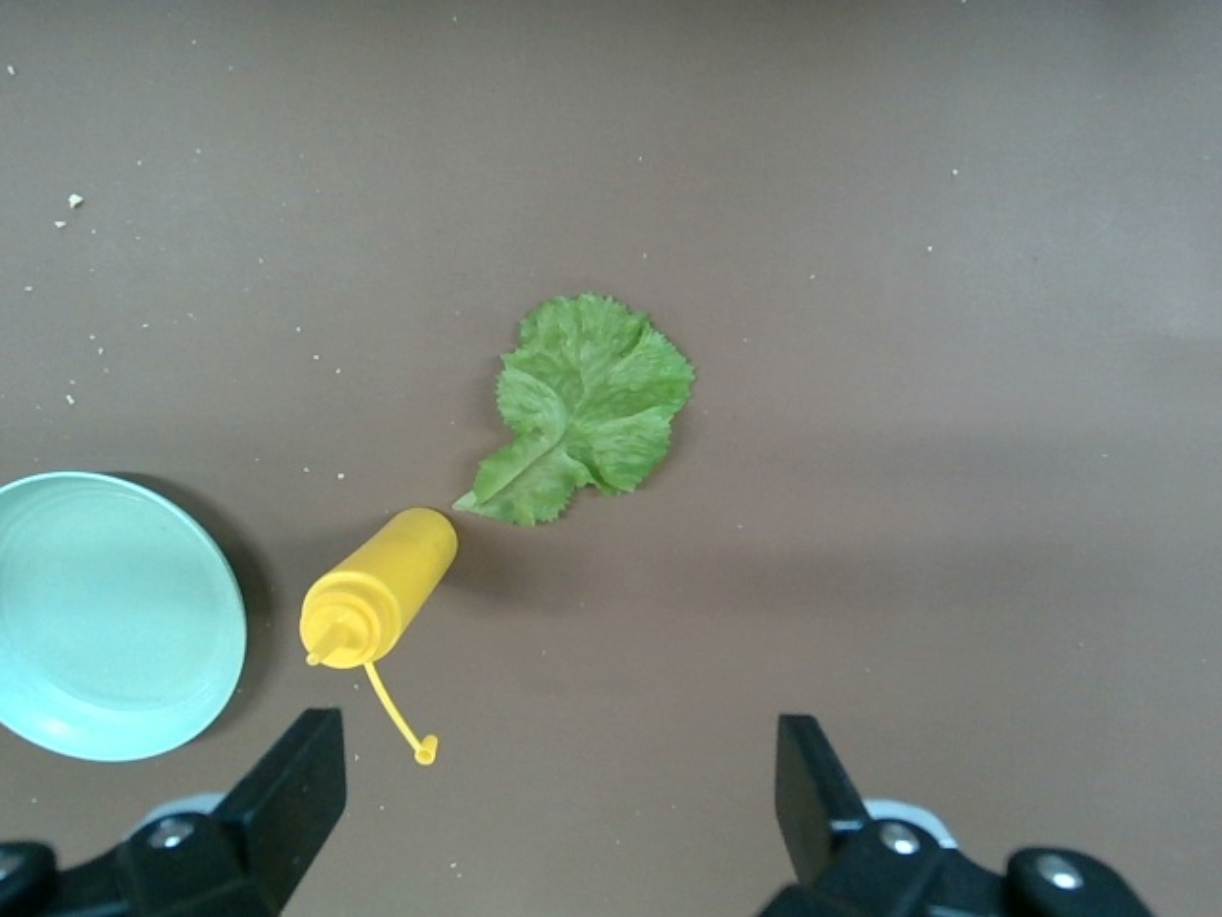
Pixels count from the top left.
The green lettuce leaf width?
4.2 in.

